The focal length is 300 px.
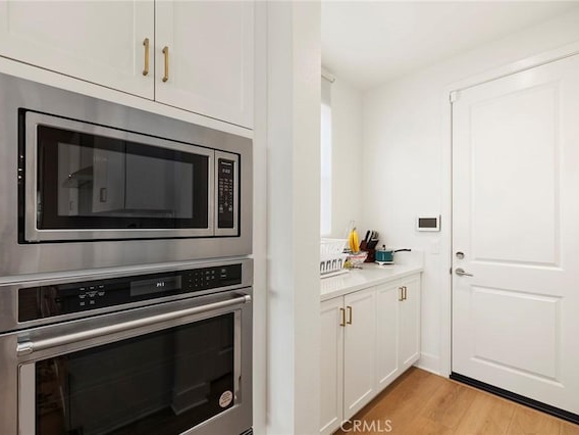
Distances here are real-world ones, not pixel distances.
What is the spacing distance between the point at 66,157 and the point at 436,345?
2844 mm

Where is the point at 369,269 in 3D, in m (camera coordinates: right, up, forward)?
(0.67, -0.43, 2.48)

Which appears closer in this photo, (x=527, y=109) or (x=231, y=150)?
(x=231, y=150)

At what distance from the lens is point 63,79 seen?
2.41 ft

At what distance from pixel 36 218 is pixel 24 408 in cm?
43

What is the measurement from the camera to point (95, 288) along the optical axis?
30.2 inches

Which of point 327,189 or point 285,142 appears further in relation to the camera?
point 327,189

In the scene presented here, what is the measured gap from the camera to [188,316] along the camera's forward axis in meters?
0.92

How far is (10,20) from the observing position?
659 millimetres

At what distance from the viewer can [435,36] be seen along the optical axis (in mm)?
2214

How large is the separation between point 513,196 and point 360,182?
130 centimetres

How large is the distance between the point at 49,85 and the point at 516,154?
2666 mm

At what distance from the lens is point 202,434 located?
97 centimetres

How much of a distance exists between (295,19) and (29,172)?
97cm

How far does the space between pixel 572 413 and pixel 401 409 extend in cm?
108

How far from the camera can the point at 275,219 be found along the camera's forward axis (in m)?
1.15

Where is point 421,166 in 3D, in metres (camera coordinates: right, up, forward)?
(1.19, 0.45, 2.67)

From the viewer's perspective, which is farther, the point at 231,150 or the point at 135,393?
the point at 231,150

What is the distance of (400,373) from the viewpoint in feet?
7.58

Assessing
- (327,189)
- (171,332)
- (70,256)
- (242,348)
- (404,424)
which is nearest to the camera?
(70,256)

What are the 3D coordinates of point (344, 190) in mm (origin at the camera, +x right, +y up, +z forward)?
(530, 263, 2881)

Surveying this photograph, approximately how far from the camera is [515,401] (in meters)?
2.13

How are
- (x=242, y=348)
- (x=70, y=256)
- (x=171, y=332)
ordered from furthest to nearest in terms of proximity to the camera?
(x=242, y=348) → (x=171, y=332) → (x=70, y=256)
